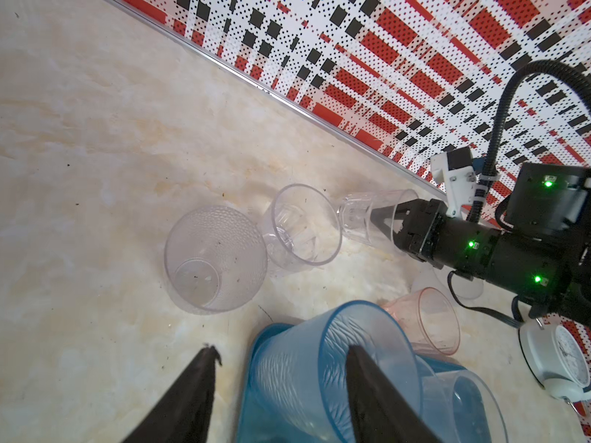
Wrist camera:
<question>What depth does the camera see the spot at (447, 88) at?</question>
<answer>About 0.473 metres from the camera.</answer>
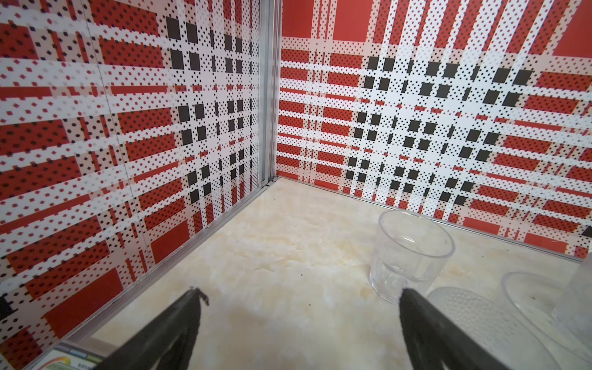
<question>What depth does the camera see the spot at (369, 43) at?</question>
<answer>About 0.412 metres from the camera.</answer>
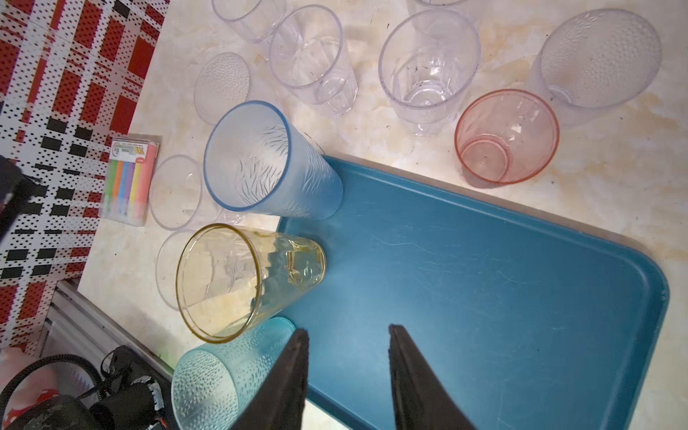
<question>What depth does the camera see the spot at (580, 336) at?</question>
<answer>About 0.226 metres from the camera.</answer>
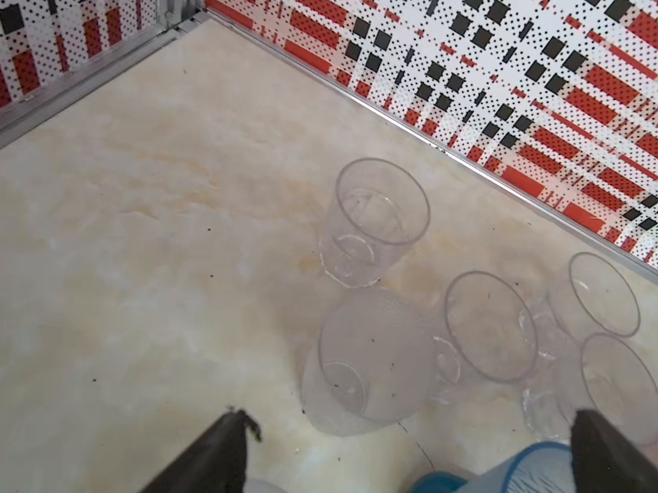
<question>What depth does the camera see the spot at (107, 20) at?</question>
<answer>About 0.482 metres from the camera.</answer>
